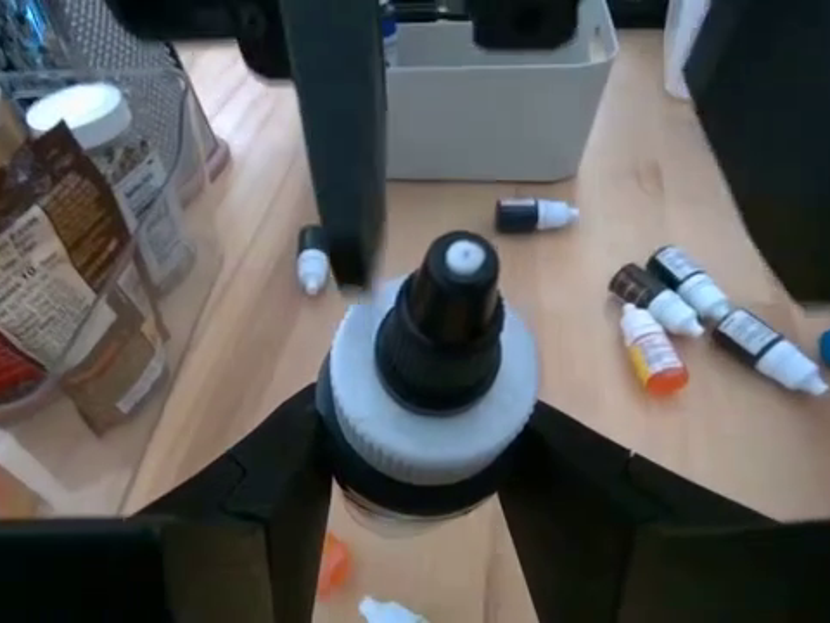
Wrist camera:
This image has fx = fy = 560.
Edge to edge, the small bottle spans 1.9 centimeters.
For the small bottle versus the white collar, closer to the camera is the white collar.
